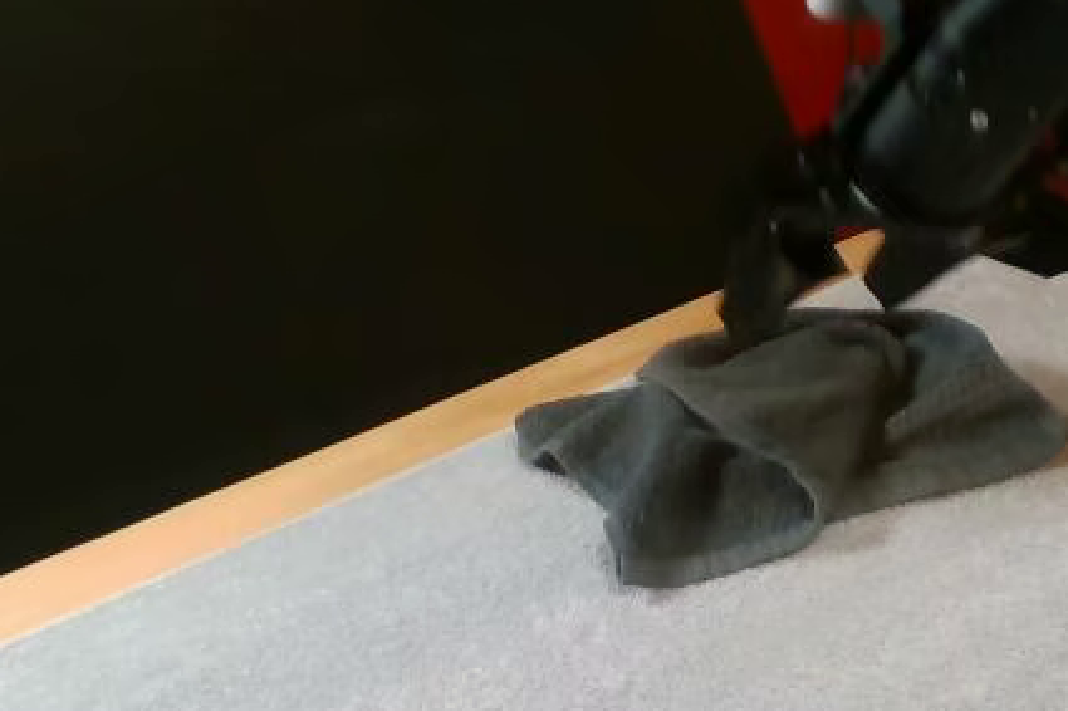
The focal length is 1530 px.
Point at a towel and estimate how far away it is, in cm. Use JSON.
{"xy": [732, 450], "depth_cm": 69.2}
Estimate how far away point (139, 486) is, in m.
1.272
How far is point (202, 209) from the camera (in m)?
1.241
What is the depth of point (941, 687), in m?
0.567
